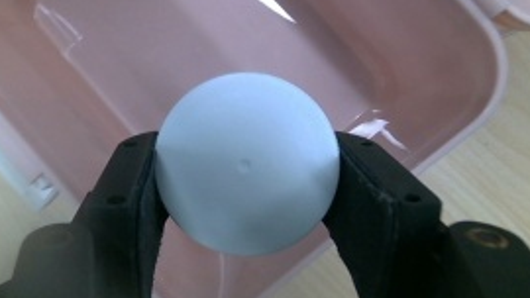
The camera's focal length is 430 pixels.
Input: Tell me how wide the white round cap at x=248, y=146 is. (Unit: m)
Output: 0.037 m.
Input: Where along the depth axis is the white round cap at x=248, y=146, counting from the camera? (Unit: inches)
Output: 3.3 in.
